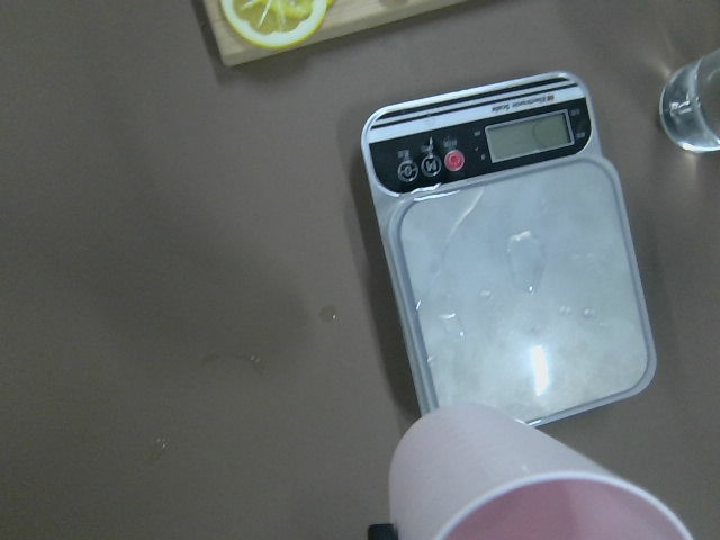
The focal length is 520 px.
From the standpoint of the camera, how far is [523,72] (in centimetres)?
34.2

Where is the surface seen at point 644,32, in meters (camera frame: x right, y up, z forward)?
(0.193, 0.164, 0.355)

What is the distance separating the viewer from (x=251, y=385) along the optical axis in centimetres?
31.9

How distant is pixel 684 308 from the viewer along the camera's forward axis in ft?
1.192

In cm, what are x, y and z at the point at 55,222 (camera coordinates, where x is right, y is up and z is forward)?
(-17.5, 2.9, 30.0)

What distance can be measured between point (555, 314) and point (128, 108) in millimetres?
277

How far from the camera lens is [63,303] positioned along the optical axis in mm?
302

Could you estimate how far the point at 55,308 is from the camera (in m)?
0.301

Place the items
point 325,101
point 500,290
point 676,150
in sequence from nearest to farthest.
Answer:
point 500,290 → point 325,101 → point 676,150

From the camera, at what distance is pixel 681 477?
1.198 feet

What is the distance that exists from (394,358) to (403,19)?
21.3 cm

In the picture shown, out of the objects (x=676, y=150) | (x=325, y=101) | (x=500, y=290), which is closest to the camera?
(x=500, y=290)

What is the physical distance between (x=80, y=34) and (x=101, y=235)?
0.382 ft

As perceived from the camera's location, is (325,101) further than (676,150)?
No

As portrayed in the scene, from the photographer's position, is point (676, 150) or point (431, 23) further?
point (676, 150)

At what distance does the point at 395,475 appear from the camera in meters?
0.175

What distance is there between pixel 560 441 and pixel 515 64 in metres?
0.251

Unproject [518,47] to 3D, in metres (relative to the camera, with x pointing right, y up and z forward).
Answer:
(0.103, 0.147, 0.341)

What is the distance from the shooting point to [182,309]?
31.2 centimetres

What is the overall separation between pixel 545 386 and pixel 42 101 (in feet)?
1.095

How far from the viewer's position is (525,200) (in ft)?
0.999

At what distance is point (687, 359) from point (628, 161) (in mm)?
144

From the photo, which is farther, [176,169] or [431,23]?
[431,23]
